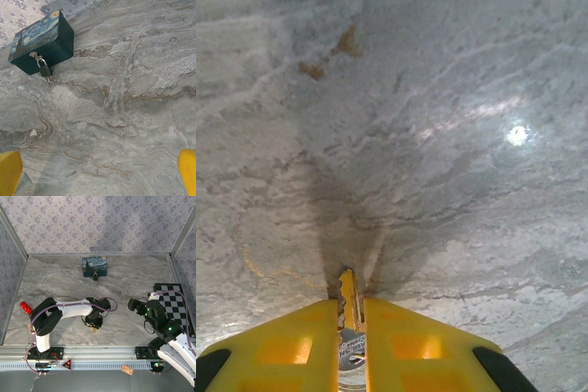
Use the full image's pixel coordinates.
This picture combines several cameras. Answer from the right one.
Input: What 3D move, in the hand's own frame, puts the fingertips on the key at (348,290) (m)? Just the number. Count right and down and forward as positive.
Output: [-0.001, -0.013, -0.003]
